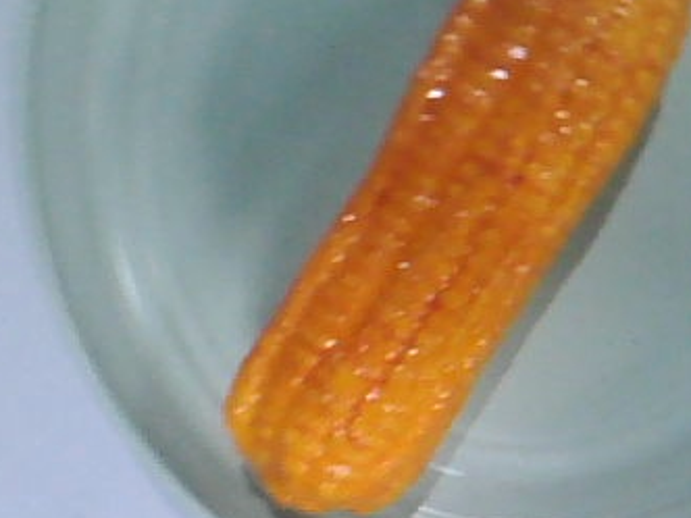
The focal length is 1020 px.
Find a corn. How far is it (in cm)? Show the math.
Position in the image: (535, 90)
Endpoints: (379, 152), (555, 259)
Span in pixels = sqrt((555 - 379)^2 + (259 - 152)^2) = 206 px
True span: about 3.7 cm
Depth = focal length * true span / span in pixels = 1020 * 3.7 / 206 = 18.3 cm
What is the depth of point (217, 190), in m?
0.221
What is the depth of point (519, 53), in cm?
17.5
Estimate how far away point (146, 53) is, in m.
0.213
